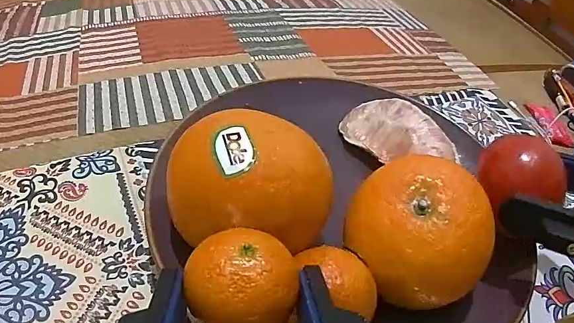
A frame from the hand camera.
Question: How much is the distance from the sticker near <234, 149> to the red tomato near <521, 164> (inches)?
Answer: around 5 in

